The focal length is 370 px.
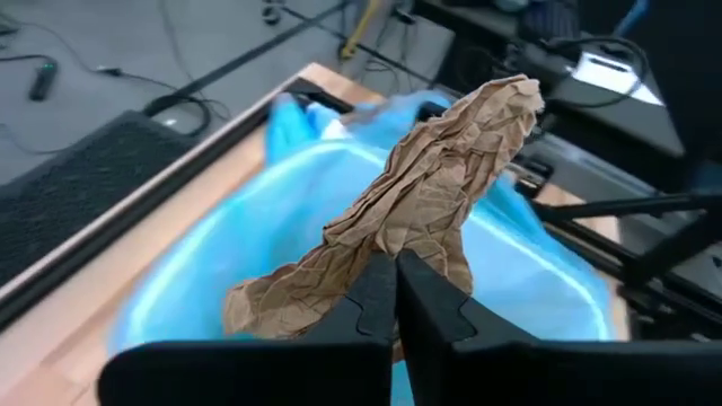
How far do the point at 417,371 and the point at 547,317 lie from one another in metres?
0.197

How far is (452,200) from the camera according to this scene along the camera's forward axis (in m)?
0.123

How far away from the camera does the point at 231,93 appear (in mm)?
2005

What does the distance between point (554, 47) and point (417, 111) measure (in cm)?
19.3

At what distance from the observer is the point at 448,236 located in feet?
0.402

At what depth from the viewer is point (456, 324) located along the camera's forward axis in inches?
2.52

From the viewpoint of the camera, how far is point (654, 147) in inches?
34.37

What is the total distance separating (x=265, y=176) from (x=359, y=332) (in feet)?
0.560

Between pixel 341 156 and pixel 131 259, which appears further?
pixel 131 259

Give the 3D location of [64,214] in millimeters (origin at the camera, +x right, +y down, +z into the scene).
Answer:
(-595, 16, 719)

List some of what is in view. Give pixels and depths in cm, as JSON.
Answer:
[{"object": "crumpled brown paper wad", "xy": [434, 197], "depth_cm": 12.3}]

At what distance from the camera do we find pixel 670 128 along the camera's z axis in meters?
0.933

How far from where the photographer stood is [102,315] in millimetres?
403

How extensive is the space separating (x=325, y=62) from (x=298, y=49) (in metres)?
0.209

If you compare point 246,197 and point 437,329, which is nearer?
point 437,329

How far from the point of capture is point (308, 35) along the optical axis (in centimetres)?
261.1

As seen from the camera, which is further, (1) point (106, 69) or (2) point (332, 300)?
(1) point (106, 69)

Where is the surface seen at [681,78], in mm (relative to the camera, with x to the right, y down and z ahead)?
(1019, -412, 1158)
